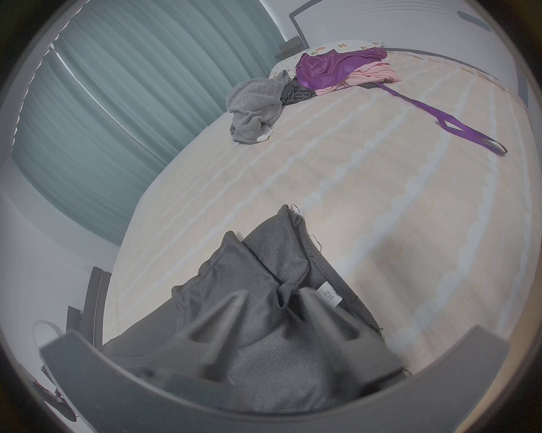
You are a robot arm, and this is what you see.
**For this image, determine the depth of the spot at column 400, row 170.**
122 mm

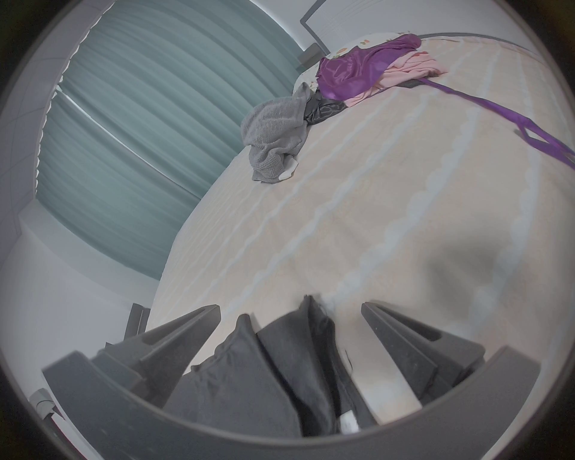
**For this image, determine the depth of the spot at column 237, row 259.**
240 mm

